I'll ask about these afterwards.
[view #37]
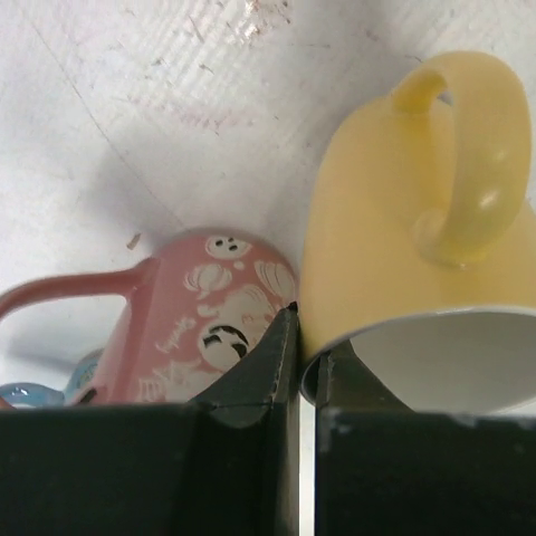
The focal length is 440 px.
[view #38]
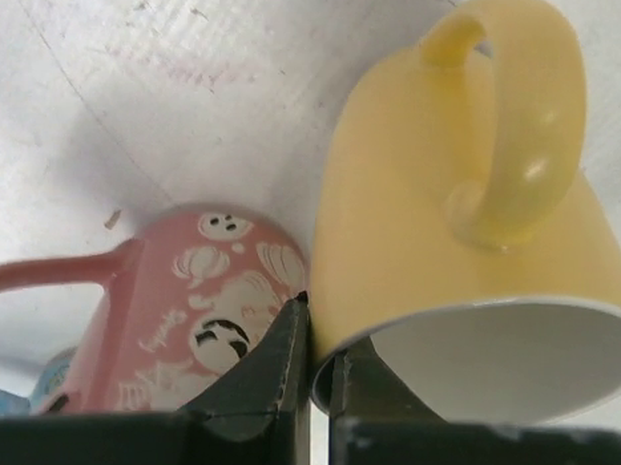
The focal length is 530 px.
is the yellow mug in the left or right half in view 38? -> right
